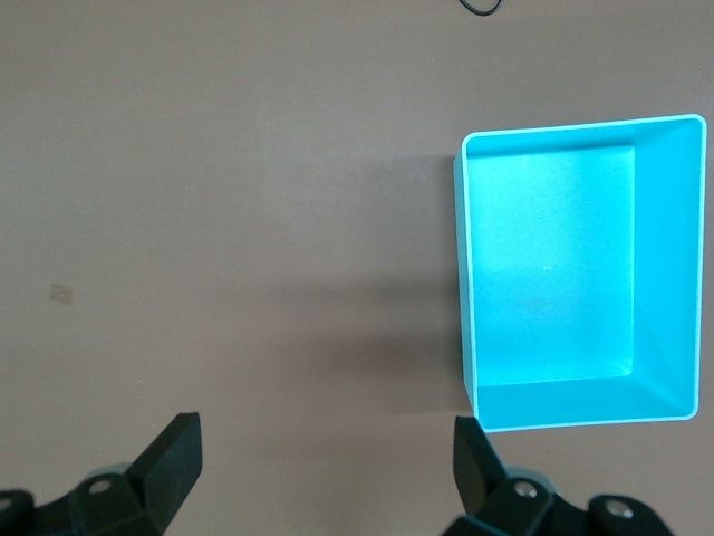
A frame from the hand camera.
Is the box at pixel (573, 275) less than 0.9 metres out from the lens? Yes
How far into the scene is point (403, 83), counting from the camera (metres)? It's 0.524 metres away.
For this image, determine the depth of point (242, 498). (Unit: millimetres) 600 millimetres.
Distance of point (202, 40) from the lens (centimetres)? I'd say 52.4 centimetres.
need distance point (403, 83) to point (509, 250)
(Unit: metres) That's roughly 0.245 metres.
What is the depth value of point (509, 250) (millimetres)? Roughly 543 millimetres.
